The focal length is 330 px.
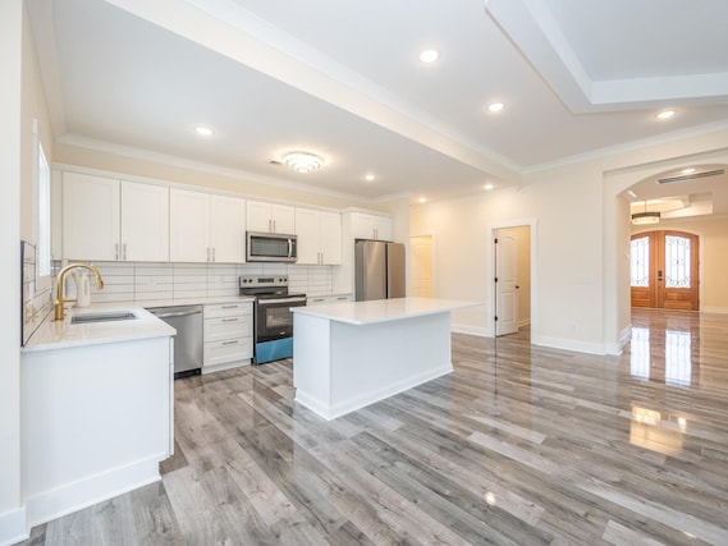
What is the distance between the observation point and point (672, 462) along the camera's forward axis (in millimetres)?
2012

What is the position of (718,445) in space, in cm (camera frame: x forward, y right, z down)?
(218, 245, 119)

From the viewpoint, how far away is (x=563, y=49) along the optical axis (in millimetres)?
2503

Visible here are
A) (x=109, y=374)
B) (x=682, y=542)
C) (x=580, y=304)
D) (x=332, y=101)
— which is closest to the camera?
(x=682, y=542)

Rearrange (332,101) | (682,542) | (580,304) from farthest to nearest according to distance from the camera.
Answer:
(580,304)
(332,101)
(682,542)

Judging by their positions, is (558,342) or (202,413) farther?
(558,342)

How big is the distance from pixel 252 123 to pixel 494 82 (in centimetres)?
224

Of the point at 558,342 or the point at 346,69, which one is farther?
the point at 558,342

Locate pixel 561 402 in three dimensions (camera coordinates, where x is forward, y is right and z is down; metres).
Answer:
(2.97, 1.82, 1.19)

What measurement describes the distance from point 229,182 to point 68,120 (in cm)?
174

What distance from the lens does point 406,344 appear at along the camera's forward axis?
3.43 metres

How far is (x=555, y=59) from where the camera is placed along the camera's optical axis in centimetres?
242

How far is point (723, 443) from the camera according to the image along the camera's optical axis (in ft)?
7.24

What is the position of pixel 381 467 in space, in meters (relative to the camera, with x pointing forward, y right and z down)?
(2.06, 0.12, 1.21)

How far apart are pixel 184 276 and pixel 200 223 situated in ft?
2.42

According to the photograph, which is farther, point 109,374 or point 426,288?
point 426,288

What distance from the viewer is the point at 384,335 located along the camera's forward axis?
10.6ft

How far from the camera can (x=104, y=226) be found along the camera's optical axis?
358 cm

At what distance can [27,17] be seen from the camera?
1882mm

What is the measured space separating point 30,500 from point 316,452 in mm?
1414

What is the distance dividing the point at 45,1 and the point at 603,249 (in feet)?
19.2

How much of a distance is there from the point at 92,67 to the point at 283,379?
3.12 meters

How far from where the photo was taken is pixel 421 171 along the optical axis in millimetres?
4627
